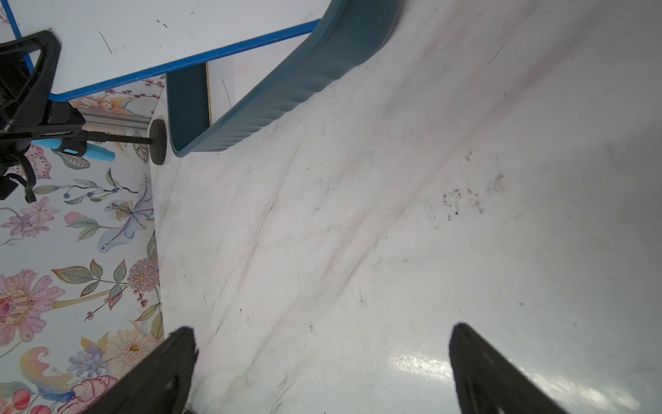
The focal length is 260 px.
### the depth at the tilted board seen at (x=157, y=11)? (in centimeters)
Depth: 18.9cm.

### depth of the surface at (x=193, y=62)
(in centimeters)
Looks like 19.9cm.

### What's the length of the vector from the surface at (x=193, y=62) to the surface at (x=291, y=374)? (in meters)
I'd say 0.307m.

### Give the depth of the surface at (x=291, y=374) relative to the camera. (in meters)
Looks like 0.300m.

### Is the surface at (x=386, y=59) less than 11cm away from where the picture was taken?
No

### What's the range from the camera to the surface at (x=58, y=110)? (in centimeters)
23.9cm from the camera.

